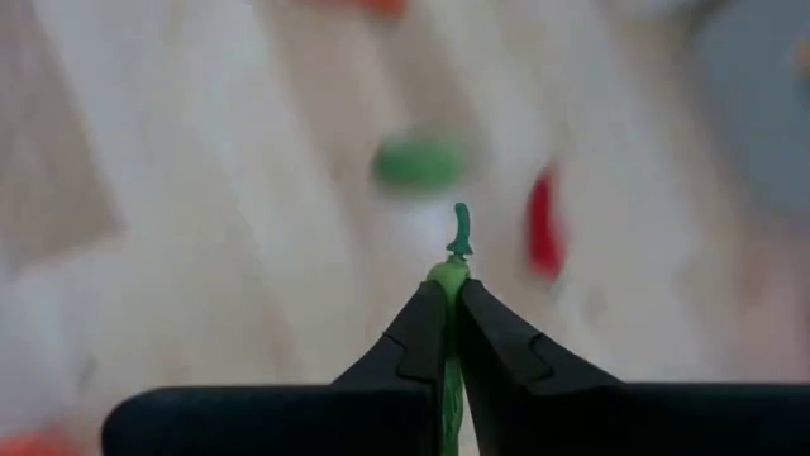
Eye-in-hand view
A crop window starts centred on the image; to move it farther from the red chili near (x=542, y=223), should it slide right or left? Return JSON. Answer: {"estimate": "left"}
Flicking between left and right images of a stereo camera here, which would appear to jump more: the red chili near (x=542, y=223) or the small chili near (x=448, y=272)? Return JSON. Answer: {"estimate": "the small chili"}
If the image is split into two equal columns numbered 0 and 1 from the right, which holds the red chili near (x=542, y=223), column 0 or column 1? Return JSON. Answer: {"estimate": "column 0"}
